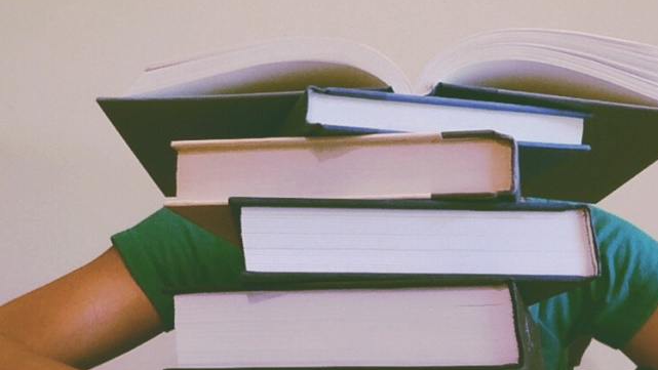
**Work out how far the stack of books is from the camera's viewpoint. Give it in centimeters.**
49.1

